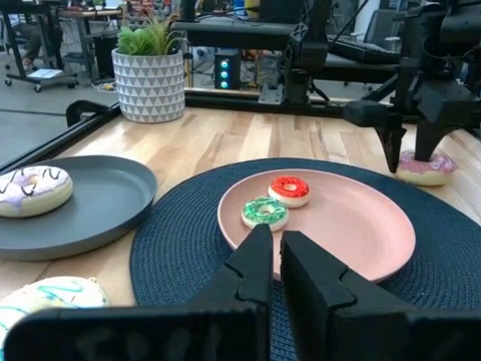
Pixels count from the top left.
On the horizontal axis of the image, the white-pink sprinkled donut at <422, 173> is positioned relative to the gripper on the right.
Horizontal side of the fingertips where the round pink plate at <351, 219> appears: right
